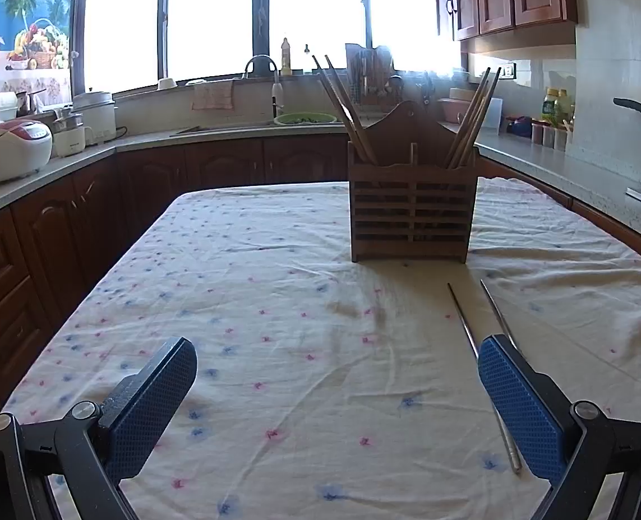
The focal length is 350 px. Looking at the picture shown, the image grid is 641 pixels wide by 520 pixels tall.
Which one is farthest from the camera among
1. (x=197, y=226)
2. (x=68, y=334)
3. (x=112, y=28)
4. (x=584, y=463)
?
(x=112, y=28)

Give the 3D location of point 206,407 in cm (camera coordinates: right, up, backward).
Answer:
(-7.9, -10.3, -21.6)

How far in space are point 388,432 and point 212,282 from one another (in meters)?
0.249

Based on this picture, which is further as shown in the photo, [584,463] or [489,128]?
[489,128]

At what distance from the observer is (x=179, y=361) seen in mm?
100

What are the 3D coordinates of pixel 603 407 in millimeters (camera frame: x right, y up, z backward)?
(208, -115, -176)

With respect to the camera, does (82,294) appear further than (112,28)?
No

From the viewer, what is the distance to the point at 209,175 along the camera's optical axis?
4.706 feet

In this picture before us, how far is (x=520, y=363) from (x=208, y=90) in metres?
2.045

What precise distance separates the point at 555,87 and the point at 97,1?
2.817 metres

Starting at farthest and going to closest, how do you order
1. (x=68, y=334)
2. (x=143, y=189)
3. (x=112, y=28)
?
(x=112, y=28)
(x=143, y=189)
(x=68, y=334)

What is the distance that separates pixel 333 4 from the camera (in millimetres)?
1716

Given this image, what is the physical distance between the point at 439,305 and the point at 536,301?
4.32 inches

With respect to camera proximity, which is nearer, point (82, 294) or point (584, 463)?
point (584, 463)

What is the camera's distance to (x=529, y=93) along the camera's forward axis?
4.313 feet

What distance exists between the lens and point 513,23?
940mm

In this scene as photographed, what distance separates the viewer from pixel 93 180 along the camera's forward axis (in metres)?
1.195

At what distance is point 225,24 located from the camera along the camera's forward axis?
1.741m

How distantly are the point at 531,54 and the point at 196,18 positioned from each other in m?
1.961

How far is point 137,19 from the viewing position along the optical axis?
5.360 feet

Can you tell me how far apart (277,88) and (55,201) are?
1223 millimetres

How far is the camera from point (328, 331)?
0.292m

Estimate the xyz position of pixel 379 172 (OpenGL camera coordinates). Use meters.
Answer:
(0.063, 0.094, -0.360)
